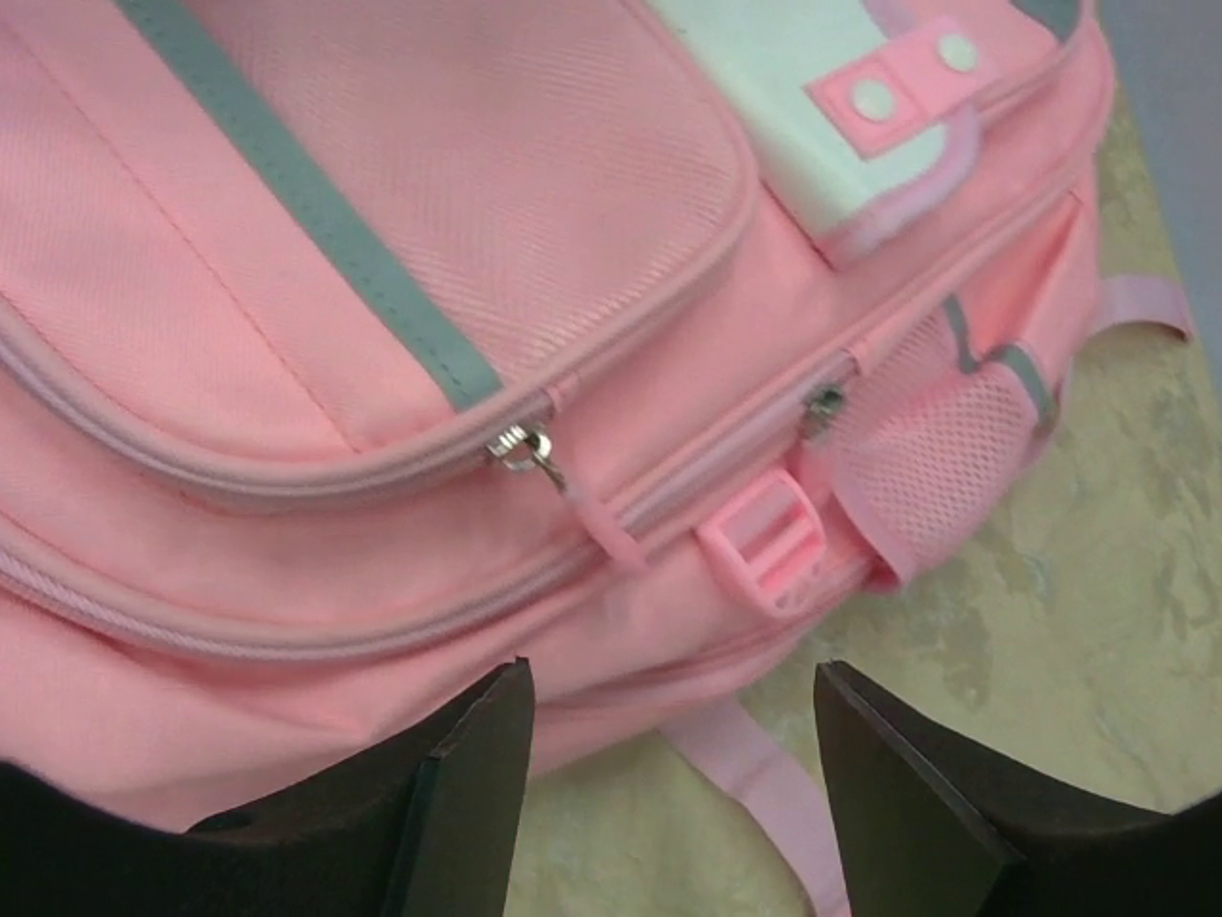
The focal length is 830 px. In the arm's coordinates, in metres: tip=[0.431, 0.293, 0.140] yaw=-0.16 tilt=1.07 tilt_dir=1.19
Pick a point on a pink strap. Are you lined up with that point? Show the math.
Pink strap: at (724, 744)
Going straight down, the gripper lands at: (583, 685)
Gap right in the image ≈ 0.065 m
Gap up in the image ≈ -0.016 m
Image right, in the arm's axes = (cos(yaw), sin(yaw)) = (cos(-0.16), sin(-0.16)) = (0.987, -0.159)
Image up, in the arm's axes = (-sin(yaw), cos(yaw)) = (0.159, 0.987)
Move = gap right · image right + gap up · image up = 0.065 · (0.987, -0.159) + (-0.016) · (0.159, 0.987) = (0.062, -0.026) m
New position = tip + move = (0.431, 0.293) + (0.062, -0.026) = (0.493, 0.267) m
Distance to move = √(0.062² + (-0.026)²) = 0.067 m
Lined up (within 0.02 m)? 0.067 ≥ 0.02, so no
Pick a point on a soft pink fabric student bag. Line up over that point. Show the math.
Soft pink fabric student bag: at (405, 373)
Going straight down, the gripper lands at: (583, 685)
Gap right in the image ≈ -0.049 m
Gap up in the image ≈ 0.053 m
Image right, in the arm's axes = (cos(yaw), sin(yaw)) = (cos(-0.16), sin(-0.16)) = (0.987, -0.159)
Image up, in the arm's axes = (-sin(yaw), cos(yaw)) = (0.159, 0.987)
Move = gap right · image right + gap up · image up = -0.049 · (0.987, -0.159) + 0.053 · (0.159, 0.987) = (-0.040, 0.060) m
New position = tip + move = (0.431, 0.293) + (-0.040, 0.060) = (0.391, 0.353) m
Distance to move = √((-0.040)² + 0.060²) = 0.072 m
Lined up already (within 0.02 m)? 0.072 ≥ 0.02, so no
